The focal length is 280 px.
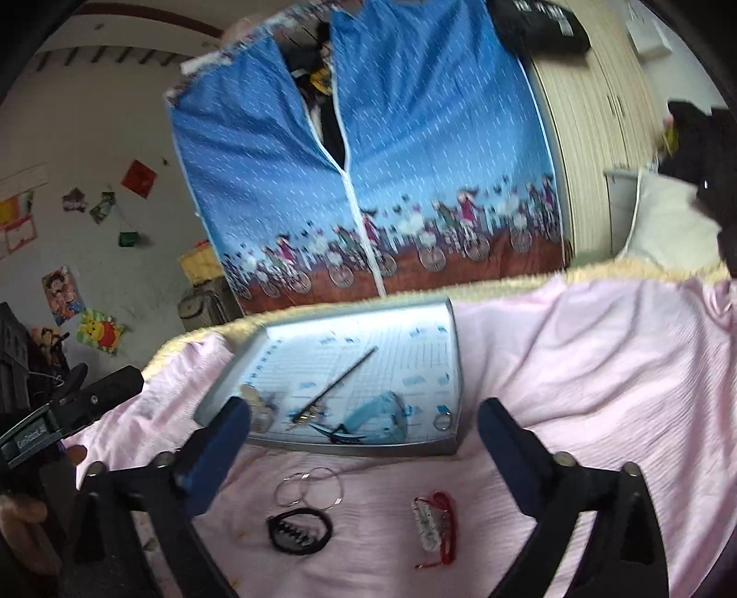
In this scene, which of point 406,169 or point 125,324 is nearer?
point 406,169

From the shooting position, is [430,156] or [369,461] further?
[430,156]

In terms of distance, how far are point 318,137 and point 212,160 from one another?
20.83 inches

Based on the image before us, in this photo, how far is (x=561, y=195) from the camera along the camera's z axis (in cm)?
82.5

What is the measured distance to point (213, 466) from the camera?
0.236ft

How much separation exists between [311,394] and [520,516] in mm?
288

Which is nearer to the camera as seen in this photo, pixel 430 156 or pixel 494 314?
pixel 494 314

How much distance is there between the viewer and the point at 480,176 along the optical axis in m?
0.817

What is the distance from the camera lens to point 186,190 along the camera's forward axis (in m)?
2.201

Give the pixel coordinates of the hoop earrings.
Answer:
(310, 489)

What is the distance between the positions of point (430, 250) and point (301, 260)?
1.700 ft

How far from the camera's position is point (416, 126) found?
31.16 inches

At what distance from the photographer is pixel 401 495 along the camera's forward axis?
8.22 inches

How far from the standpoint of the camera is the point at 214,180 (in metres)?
1.046

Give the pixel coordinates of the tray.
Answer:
[454,368]

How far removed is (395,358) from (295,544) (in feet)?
0.864

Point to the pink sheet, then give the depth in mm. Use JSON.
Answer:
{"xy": [576, 368], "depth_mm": 242}

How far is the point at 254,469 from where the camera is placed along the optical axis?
0.897 feet

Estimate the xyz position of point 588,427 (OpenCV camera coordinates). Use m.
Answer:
(0.202, 0.096, 0.181)

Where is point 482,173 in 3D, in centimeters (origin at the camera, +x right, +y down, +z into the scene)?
(40.1, -50.1, 81.0)
